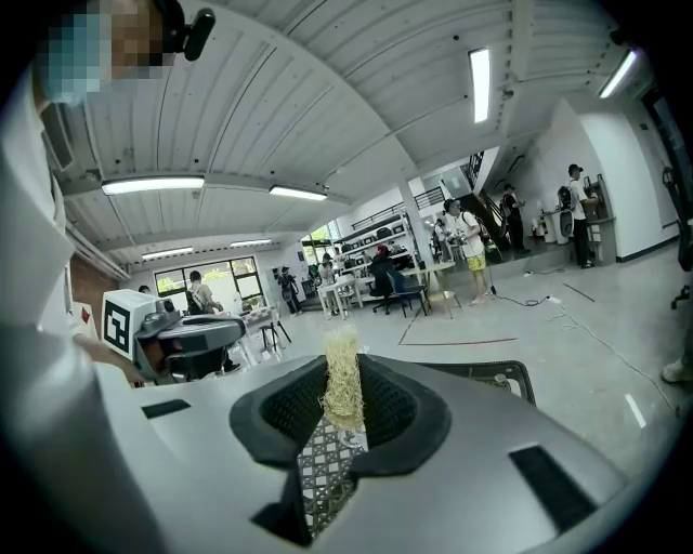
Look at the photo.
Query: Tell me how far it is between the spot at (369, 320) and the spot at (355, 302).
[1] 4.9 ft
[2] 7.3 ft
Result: 1
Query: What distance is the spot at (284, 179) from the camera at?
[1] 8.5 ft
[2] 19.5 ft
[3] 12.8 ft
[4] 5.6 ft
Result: 1
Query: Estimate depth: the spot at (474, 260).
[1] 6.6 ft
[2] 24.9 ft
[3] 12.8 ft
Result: 1
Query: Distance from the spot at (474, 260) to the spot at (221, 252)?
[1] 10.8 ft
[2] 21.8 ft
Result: 2
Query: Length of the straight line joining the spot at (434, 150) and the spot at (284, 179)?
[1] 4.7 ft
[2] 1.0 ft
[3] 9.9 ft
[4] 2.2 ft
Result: 3
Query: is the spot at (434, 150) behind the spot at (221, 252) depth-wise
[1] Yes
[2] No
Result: 2
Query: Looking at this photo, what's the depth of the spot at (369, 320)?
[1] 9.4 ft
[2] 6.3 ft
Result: 1
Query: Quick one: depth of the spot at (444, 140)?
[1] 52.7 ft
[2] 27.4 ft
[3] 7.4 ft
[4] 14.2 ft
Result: 3
